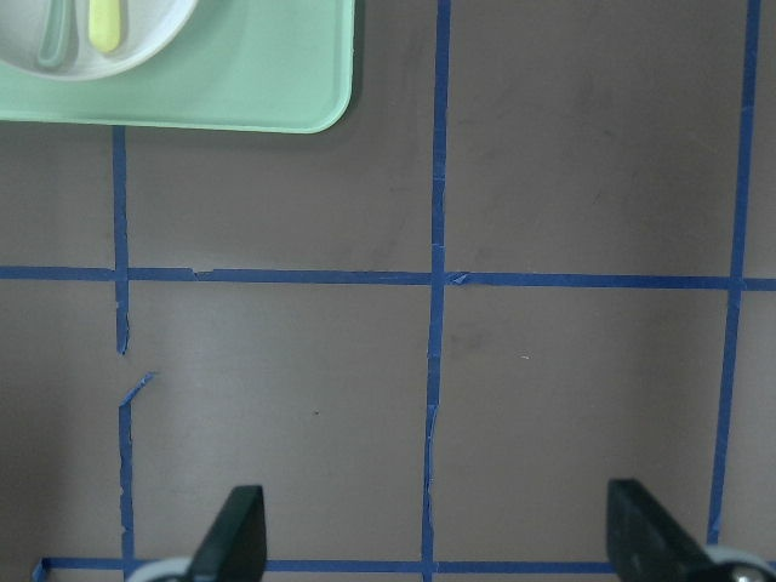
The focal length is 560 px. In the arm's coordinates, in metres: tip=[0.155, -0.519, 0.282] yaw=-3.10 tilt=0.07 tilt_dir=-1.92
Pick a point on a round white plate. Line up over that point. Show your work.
Round white plate: at (152, 23)
Spot straight below the gripper: (399, 354)
Offset right in the image ~ -0.177 m
Offset up in the image ~ 0.251 m
Image right, in the arm's axes = (cos(yaw), sin(yaw)) = (cos(-3.10), sin(-3.10)) = (-0.999, -0.042)
Image up, in the arm's axes = (-sin(yaw), cos(yaw)) = (0.042, -0.999)
Move = offset right * image right + offset up * image up = -0.177 * (-0.999, -0.042) + 0.251 * (0.042, -0.999) = (0.187, -0.243) m
Target = tip + move = (0.155, -0.519) + (0.187, -0.243) = (0.342, -0.762) m
Distance to move = sqrt(0.187**2 + (-0.243)**2) = 0.307 m
Lined up before moving (within 0.02 m)? 0.307 >= 0.02, so no
